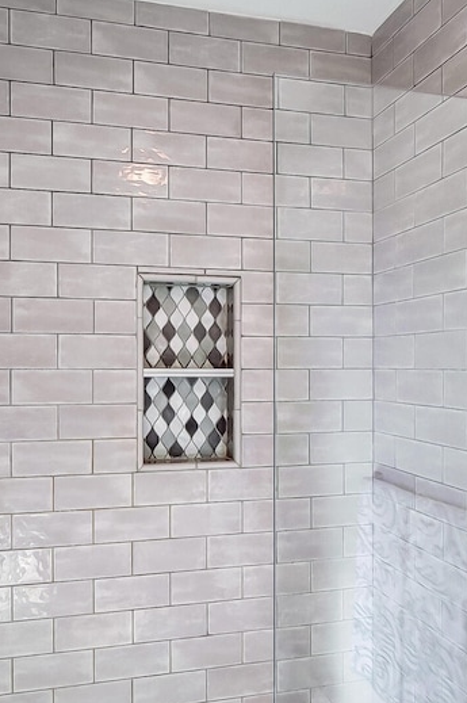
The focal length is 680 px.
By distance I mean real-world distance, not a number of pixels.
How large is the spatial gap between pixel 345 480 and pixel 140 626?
1.17m

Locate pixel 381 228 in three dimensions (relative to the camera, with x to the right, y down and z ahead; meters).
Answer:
(0.28, -0.24, 1.32)

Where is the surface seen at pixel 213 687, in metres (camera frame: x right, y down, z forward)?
(-0.07, 1.09, 2.23)

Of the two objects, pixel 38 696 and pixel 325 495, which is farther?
pixel 38 696

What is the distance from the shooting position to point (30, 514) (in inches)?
81.4

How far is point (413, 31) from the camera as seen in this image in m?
2.10

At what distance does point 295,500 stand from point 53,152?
53.8 inches

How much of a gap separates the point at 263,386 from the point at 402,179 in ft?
3.57

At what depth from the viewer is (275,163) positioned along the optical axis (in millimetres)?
1294

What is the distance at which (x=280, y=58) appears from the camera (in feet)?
7.58

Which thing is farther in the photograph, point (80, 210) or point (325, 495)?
point (80, 210)

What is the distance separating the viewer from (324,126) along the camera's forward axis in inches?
50.6

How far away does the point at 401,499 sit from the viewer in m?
1.35

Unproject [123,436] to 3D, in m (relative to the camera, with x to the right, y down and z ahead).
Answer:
(-0.35, 0.27, 2.14)

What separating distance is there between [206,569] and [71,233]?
1.16 m

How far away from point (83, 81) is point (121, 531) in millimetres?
1420

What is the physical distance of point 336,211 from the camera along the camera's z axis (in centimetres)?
129

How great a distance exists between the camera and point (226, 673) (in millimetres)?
2243

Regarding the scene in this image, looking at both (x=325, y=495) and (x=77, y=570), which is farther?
(x=77, y=570)

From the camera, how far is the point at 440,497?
1.39m

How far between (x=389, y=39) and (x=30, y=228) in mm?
1332
